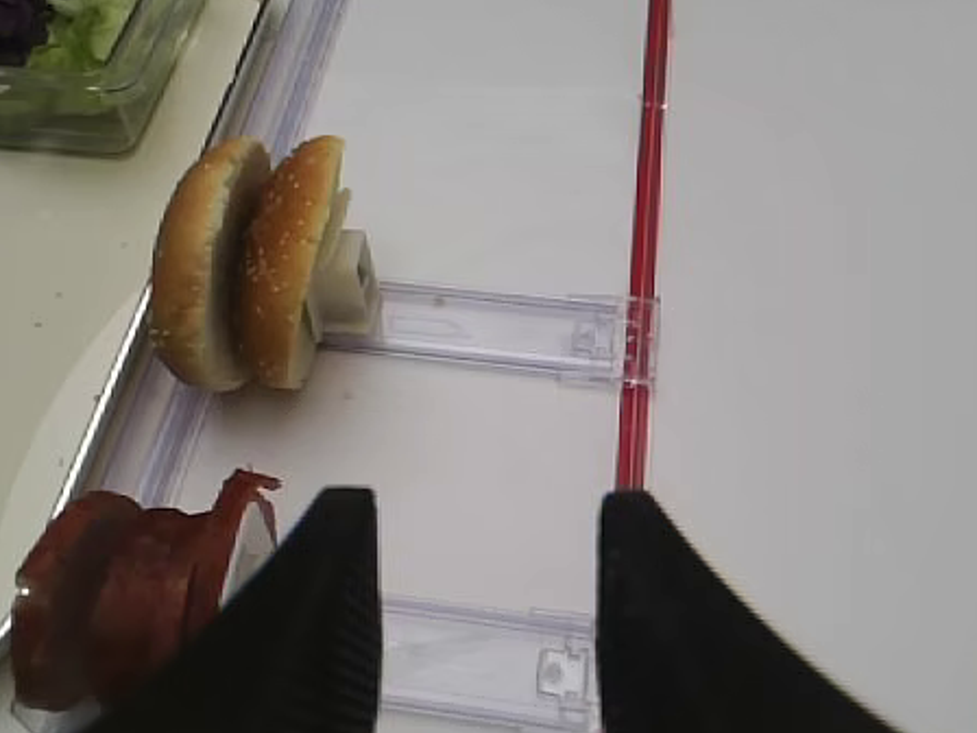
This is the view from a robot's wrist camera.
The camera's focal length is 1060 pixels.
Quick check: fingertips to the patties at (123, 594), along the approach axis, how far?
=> Around 143 millimeters.
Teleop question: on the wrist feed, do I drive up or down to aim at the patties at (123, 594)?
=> Down.
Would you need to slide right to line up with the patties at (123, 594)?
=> No.
